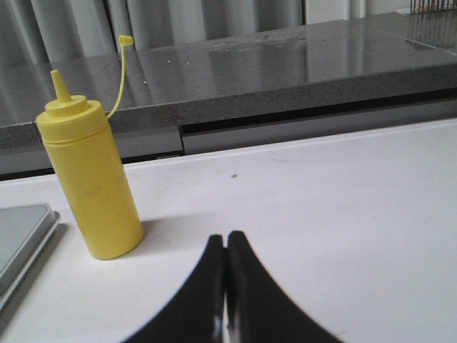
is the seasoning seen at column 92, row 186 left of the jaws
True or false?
true

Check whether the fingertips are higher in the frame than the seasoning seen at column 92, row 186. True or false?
false

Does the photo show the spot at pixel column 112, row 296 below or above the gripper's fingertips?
below

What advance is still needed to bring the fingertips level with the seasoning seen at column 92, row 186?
207 millimetres

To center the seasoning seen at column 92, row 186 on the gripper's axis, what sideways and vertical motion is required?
131 millimetres to the left; 67 millimetres down

